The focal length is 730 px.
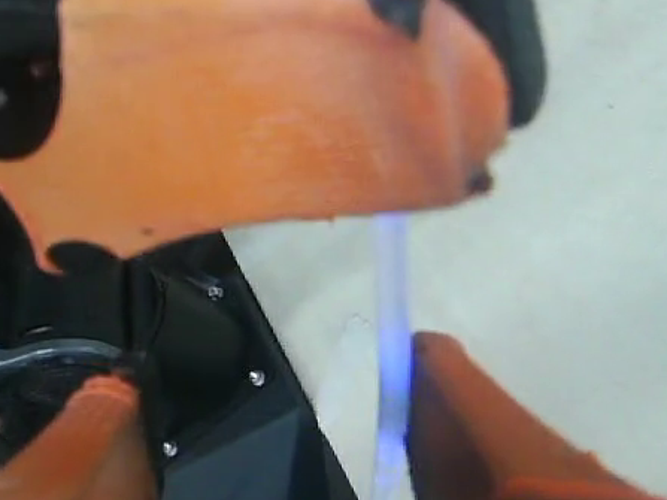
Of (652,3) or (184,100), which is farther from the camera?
(652,3)

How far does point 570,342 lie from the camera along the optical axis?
390 mm

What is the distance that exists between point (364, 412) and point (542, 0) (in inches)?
11.43

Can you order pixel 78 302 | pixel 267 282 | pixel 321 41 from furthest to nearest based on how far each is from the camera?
pixel 267 282, pixel 78 302, pixel 321 41

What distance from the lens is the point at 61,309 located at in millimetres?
346

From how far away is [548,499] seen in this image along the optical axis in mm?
80

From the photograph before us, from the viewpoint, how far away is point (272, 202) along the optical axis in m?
0.09

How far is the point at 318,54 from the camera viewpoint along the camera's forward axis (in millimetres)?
84

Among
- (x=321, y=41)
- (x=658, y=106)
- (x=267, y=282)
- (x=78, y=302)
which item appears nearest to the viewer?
(x=321, y=41)

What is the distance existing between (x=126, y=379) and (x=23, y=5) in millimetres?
52

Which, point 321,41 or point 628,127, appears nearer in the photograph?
point 321,41

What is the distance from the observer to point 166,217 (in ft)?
0.33

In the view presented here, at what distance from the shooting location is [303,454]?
43.3 centimetres

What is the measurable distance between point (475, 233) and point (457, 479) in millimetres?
347

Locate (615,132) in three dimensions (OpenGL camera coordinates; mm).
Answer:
(158, 67, -427)

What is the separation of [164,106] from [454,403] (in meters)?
0.06

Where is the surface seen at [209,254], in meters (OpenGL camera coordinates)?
(-0.090, -0.003, -0.532)

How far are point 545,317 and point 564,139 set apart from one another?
11.0 cm

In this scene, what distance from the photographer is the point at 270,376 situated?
17.74 inches

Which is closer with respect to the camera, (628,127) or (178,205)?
(178,205)

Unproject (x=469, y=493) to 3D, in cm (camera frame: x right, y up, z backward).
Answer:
(1.7, -3.1, -9.9)

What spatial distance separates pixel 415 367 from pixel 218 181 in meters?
0.05

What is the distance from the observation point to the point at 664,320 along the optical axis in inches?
14.72
